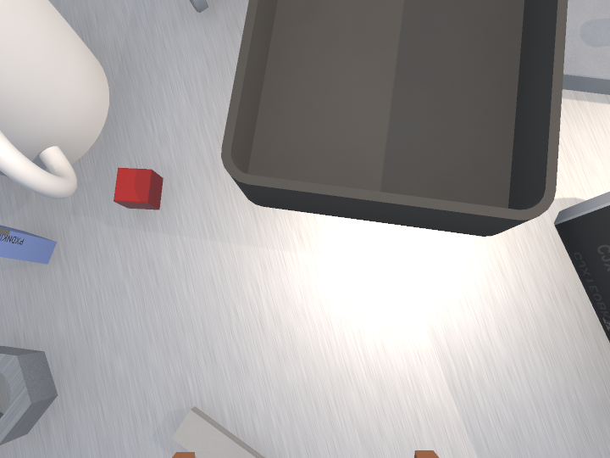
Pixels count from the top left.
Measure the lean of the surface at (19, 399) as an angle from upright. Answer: 90°
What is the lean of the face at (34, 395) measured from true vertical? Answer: 0°
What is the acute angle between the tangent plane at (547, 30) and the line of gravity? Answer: 0°
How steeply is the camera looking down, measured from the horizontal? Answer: 80°
